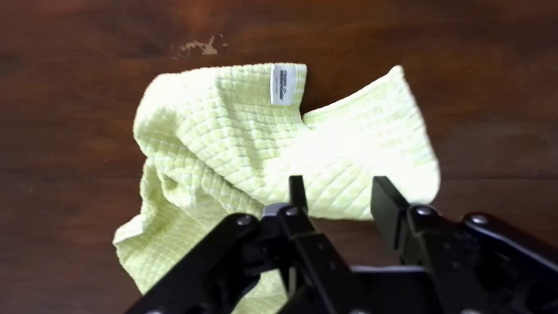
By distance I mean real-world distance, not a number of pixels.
Input: Tell me how far it is between point (108, 99) and point (105, 286). Round it.
Output: approximately 29 cm
Input: Quick one: depth of point (108, 99)? Round it.
Output: approximately 36 cm
Input: Assess if point (105, 286) is at a larger distance from the camera than point (49, 154). Answer yes or no.
Output: yes
Input: distance from point (495, 154) to point (453, 139)? Round it.
Output: approximately 5 cm
Input: how far away is point (472, 120) from the camera in this shot
Round it.
Output: approximately 32 cm
Input: How far is point (158, 62) from me, looking through this camera? Round it.
Output: approximately 33 cm
